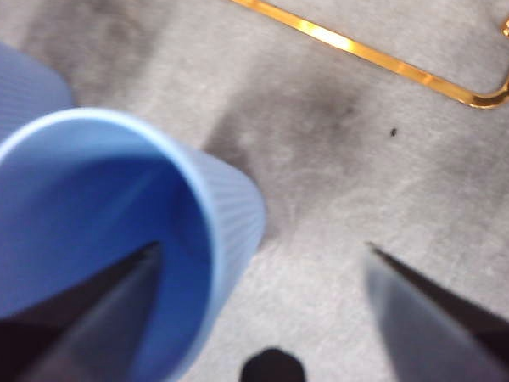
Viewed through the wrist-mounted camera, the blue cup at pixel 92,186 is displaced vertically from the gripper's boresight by 1.8 centimetres up.
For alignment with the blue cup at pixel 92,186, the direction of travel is left.
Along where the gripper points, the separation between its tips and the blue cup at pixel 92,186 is 1.7 centimetres.
